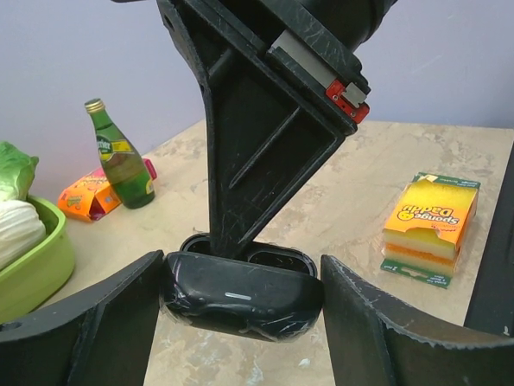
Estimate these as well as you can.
- In an unaltered print of this photo, which half, left or right, should you tell a friend to check for the sponge pack located at [424, 231]?
- right
- To push the green basket located at [15, 290] aside, should the gripper travel along the left or right part of the frame?
- left
- Moving sideways at a steady speed, the sponge pack located at [424, 231] would exit the picture slowest by heading which way, right or left?
- left
- Should a planner that only sees the left half of the picture be able to grasp the green basket located at [15, 290]?
- yes
